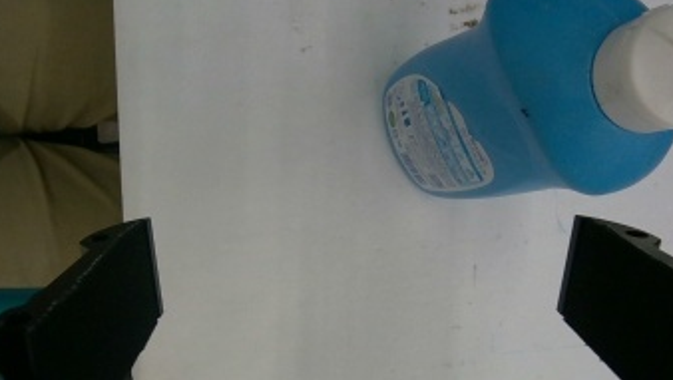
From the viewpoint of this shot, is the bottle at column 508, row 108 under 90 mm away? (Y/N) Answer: N
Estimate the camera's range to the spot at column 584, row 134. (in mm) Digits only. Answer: 143
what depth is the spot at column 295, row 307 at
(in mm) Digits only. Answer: 288
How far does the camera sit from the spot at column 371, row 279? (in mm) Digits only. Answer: 297
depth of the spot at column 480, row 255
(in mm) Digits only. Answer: 310
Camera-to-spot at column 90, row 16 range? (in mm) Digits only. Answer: 399
